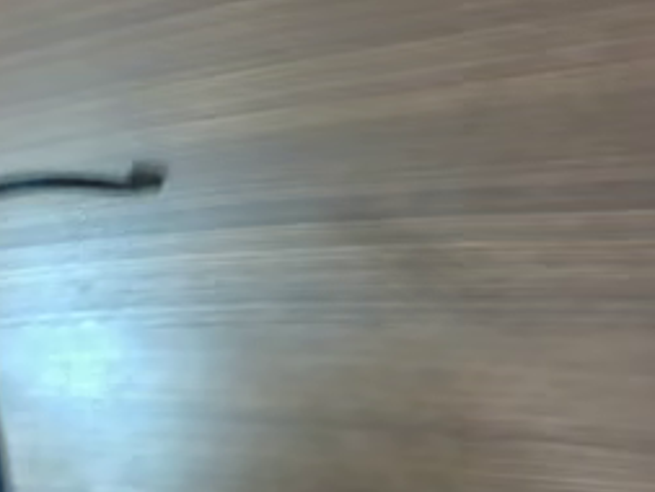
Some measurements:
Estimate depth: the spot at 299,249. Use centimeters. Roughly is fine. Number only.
43

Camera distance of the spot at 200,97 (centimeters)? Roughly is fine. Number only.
48

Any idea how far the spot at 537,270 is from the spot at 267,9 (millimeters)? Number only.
205

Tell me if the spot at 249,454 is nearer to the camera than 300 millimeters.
No

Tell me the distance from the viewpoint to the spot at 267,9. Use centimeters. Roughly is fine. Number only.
48

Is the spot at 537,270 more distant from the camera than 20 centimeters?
Yes

